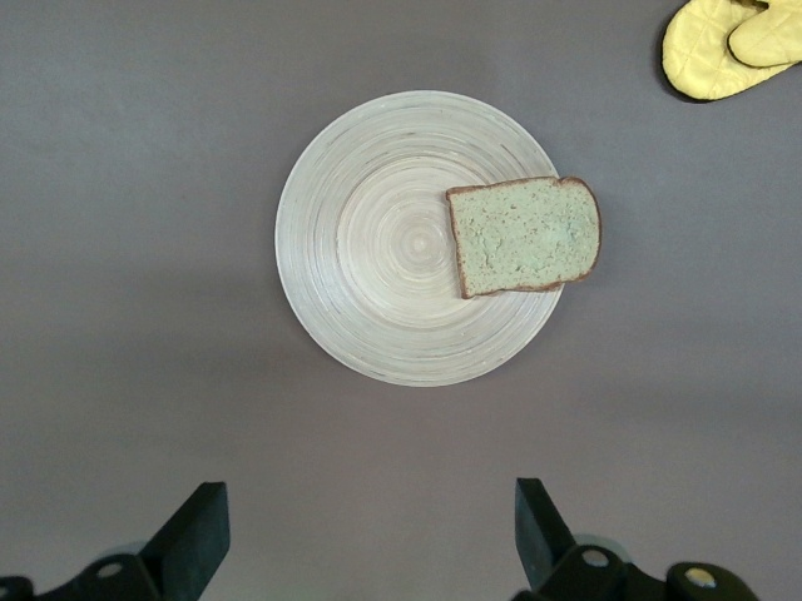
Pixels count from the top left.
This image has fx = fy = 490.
(1) From the wrist camera's view, on which side of the gripper, left or right, could another object sit without sharing the crust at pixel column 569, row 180's side?
Solution: left
(2) Facing the lens head-on, would the crust be off to your left or right?
Solution: left
